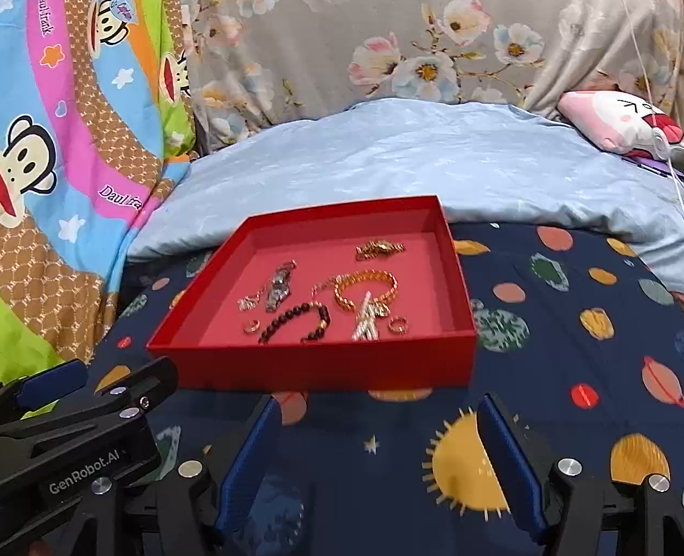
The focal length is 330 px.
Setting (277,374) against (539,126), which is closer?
(277,374)

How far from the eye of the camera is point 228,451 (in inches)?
3.07

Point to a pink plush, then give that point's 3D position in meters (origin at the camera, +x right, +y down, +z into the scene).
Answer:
(621, 119), at (0.720, -0.462, 0.591)

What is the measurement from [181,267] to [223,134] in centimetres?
88.3

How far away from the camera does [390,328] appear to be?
266 millimetres

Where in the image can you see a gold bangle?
(367, 288)

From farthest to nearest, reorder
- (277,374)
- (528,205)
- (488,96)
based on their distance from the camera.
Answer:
1. (488,96)
2. (528,205)
3. (277,374)

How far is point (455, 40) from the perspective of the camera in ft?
2.733

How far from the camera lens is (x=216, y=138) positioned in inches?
44.61

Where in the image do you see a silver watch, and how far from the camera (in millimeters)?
[279,281], 335 millimeters

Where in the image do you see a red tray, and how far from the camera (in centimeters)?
(323, 366), 20.8 centimeters

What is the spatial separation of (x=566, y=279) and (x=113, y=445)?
14.31 inches

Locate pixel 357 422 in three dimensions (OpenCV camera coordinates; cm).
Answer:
(0.8, 9.2, 20.2)

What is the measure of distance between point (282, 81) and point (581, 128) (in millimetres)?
973

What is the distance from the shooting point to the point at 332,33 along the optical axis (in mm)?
884

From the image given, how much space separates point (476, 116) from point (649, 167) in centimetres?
54.0

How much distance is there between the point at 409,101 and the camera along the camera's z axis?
1004 millimetres

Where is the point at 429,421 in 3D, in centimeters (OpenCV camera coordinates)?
(5.3, 8.9, 19.0)

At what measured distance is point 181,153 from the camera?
0.936 m

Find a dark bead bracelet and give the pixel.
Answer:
(296,322)

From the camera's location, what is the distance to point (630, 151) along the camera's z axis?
1.975ft

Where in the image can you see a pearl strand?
[365, 320]

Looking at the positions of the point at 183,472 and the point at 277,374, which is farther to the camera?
the point at 277,374
